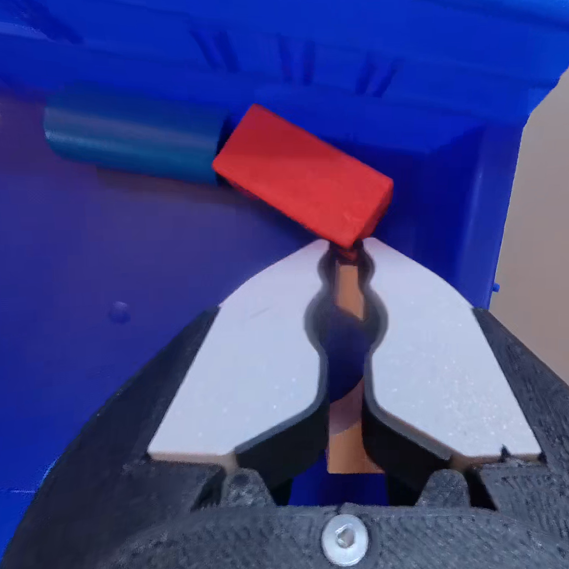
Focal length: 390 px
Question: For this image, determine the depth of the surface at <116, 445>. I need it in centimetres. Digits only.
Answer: 7.1

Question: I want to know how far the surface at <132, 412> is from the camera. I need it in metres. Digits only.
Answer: 0.076

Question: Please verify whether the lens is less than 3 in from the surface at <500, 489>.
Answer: Yes.

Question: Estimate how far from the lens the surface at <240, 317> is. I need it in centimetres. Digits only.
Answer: 9.5

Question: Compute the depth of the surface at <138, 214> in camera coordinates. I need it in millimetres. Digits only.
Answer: 188

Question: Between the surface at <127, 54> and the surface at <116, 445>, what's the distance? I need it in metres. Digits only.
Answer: 0.111

